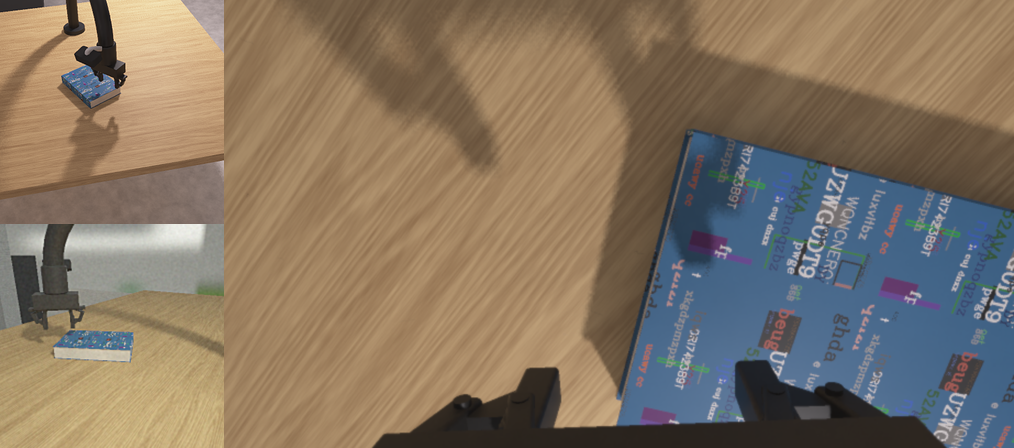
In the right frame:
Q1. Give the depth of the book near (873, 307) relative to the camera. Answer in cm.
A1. about 16.0 cm

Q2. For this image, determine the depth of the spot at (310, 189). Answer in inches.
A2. about 7.5 in

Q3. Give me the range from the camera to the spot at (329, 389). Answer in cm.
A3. about 20.9 cm

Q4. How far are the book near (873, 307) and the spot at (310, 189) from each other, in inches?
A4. about 8.7 in

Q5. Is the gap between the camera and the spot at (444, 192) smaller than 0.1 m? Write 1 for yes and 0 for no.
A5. 0

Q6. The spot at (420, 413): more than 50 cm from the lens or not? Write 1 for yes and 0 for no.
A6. 0

